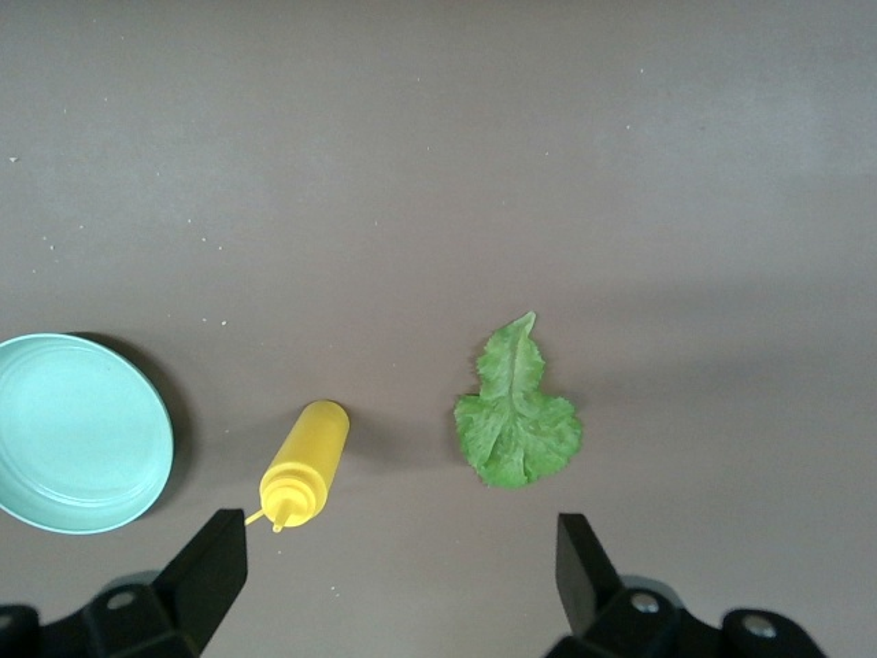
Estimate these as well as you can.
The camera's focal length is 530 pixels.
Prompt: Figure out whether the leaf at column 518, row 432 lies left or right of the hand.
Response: Right.

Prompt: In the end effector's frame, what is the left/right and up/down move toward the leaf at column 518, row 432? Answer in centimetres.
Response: Right by 8.6 centimetres; down by 7.4 centimetres.

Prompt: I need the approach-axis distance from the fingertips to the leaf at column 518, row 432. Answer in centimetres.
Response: 32.8 centimetres.

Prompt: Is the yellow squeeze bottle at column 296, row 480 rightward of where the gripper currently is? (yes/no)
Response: No.

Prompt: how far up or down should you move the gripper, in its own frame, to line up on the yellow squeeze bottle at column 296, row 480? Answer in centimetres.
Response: Down by 6.4 centimetres.

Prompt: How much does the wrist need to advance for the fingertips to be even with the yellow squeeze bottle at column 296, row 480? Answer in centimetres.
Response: 19.1 centimetres.

